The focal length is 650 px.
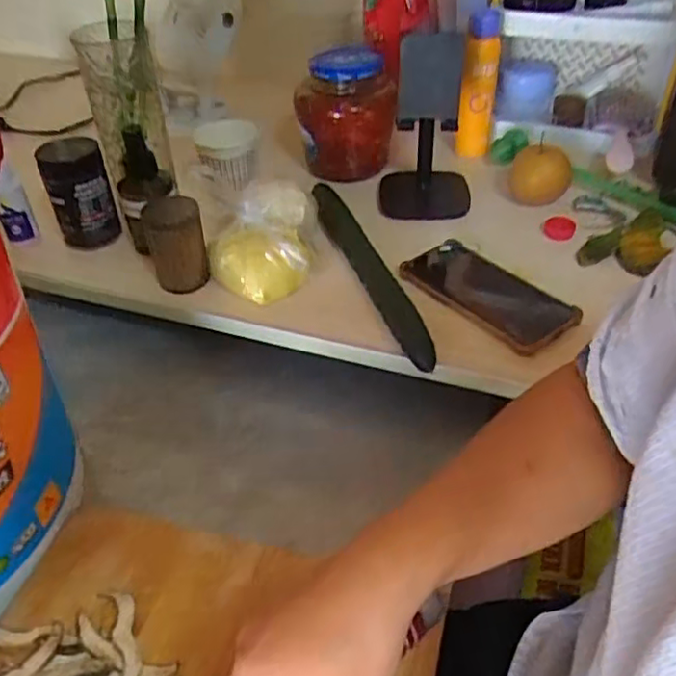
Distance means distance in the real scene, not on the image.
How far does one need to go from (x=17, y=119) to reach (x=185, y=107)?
42.3cm

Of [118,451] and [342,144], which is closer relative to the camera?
[118,451]

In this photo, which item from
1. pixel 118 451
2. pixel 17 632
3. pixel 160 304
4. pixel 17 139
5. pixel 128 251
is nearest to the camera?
pixel 17 632

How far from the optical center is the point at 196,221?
2.065 ft

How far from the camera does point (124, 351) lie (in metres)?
0.663

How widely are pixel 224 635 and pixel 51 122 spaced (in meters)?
1.128

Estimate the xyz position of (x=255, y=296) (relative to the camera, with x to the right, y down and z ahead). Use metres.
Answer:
(-0.078, -0.040, 0.613)

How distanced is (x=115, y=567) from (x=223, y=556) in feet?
0.258

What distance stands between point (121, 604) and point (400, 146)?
0.626 m

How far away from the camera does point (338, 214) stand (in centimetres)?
69.5

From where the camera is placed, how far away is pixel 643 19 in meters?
0.811

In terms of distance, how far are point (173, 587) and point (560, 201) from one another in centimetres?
58.7

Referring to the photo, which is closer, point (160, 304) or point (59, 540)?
point (59, 540)

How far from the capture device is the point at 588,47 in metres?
0.922

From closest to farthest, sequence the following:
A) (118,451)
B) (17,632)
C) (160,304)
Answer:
(17,632) → (118,451) → (160,304)

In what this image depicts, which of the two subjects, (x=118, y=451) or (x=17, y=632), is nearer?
(x=17, y=632)

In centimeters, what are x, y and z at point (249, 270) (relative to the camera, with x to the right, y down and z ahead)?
(-8.2, -6.3, 60.6)

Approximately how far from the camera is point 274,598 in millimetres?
448

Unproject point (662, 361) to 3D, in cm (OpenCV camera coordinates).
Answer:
(14.6, 1.1, 29.2)

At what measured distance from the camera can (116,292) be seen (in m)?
0.665

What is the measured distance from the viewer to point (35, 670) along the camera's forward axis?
0.401 meters

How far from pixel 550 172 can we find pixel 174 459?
1.732 ft

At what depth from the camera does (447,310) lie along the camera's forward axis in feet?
1.957
